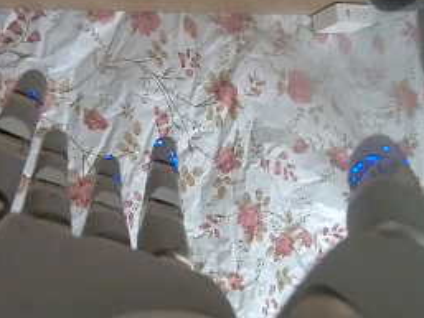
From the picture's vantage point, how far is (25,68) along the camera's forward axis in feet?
1.852

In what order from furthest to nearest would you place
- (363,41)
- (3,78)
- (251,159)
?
(363,41)
(251,159)
(3,78)

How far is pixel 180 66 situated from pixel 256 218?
12.54 inches

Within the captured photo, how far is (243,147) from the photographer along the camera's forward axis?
768mm

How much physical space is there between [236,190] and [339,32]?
530mm

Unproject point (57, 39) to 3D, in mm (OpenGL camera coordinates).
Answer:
(-269, 193, -601)

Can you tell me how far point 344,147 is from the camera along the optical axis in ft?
3.008

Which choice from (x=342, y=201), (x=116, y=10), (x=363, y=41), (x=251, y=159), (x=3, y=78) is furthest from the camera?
(x=363, y=41)

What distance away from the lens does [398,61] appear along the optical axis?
107.9cm

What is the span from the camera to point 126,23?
0.682 m

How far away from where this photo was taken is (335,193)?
87.3cm

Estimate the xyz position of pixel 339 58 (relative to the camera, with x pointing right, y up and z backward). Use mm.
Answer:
(325, 247, -1031)

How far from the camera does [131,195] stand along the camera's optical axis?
646mm

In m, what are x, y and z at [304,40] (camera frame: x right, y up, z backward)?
(0.223, 0.276, -0.965)

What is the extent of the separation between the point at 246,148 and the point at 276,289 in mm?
274

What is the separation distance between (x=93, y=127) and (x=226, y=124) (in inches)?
10.67

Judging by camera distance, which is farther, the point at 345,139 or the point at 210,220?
the point at 345,139

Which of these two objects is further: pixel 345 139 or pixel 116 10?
pixel 345 139

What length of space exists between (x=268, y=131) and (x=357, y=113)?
0.351m

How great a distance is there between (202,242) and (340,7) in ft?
2.054

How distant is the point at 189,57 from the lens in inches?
28.99

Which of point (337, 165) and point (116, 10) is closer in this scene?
point (116, 10)

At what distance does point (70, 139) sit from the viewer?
0.611 meters
